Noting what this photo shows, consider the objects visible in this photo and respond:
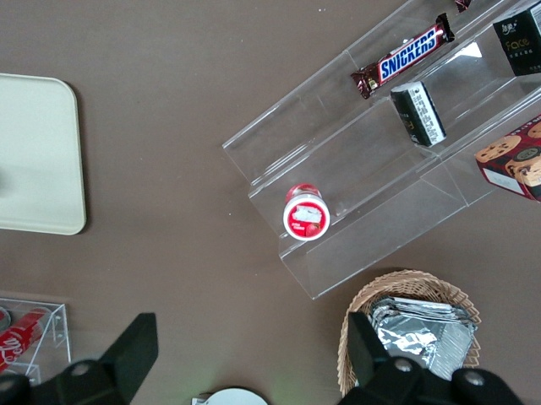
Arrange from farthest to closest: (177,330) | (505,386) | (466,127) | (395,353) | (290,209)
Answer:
(177,330) → (395,353) → (466,127) → (290,209) → (505,386)

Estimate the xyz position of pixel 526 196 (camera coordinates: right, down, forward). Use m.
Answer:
(0.248, -0.007, 0.317)

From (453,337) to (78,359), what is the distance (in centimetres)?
72.3

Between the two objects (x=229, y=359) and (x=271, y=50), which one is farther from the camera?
(x=229, y=359)

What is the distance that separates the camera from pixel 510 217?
1.788 feet

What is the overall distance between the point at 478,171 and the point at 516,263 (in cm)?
29.9

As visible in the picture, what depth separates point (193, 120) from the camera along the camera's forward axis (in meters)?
0.524

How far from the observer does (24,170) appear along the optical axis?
1.829 ft

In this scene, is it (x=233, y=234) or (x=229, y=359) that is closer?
(x=233, y=234)

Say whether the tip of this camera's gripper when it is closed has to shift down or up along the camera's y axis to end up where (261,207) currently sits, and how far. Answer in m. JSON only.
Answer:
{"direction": "up", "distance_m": 0.047}

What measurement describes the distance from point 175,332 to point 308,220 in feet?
1.375

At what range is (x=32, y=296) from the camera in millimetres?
629

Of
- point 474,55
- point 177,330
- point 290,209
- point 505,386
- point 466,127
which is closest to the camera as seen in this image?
point 505,386

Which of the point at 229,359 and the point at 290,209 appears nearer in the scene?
the point at 290,209

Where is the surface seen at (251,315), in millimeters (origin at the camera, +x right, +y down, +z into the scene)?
(-44, 214, 620)

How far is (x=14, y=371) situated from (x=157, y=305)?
10.81 inches

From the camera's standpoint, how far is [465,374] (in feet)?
0.298

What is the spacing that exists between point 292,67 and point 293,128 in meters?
0.091

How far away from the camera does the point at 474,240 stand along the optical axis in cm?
55.9

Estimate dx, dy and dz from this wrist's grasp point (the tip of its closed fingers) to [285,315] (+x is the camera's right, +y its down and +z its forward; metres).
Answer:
(0.030, 0.160, 0.462)

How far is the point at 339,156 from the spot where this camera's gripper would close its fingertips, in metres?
0.335

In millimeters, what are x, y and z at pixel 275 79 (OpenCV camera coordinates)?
(2, -191, 501)

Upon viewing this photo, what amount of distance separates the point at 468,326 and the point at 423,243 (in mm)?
145

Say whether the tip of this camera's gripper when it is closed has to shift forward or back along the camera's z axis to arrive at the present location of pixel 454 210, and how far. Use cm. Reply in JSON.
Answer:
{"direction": "forward", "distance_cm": 24.2}

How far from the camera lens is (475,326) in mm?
509

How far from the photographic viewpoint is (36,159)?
0.551 meters

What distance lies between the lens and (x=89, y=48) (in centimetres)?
50.0
